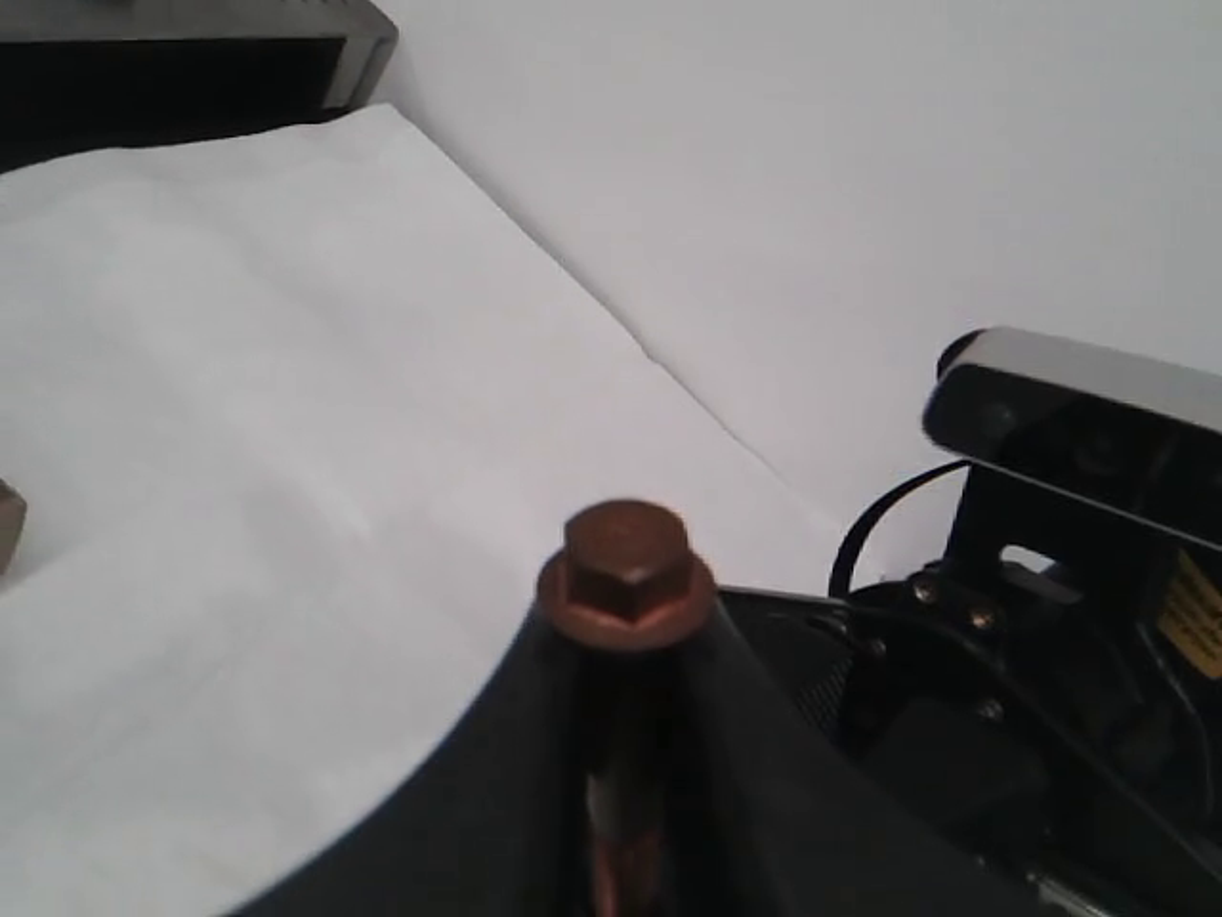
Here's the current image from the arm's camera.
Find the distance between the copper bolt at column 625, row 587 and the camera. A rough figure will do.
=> 4in
